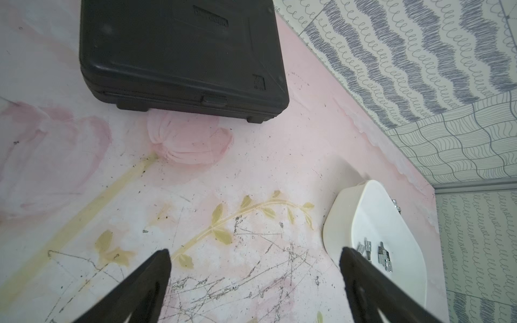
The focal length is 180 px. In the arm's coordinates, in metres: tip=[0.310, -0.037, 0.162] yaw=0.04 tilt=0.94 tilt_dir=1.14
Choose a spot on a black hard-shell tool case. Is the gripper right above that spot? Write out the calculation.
Black hard-shell tool case: at (180, 55)
Where the gripper would land: (189, 241)
Gap right in the picture ≈ -0.045 m
Gap up in the picture ≈ 0.170 m
Picture right, in the arm's axes = (cos(yaw), sin(yaw)) = (cos(0.04), sin(0.04)) = (0.999, 0.040)
Picture up, in the arm's axes = (-sin(yaw), cos(yaw)) = (-0.040, 0.999)
Move = gap right · picture right + gap up · picture up = -0.045 · (0.999, 0.040) + 0.170 · (-0.040, 0.999) = (-0.052, 0.168) m
Goal = tip + move = (0.310, -0.037) + (-0.052, 0.168) = (0.258, 0.131) m
Length of the move = √((-0.052)² + 0.168²) = 0.176 m
Lined up (within 0.02 m)? 0.176 ≥ 0.02, so no
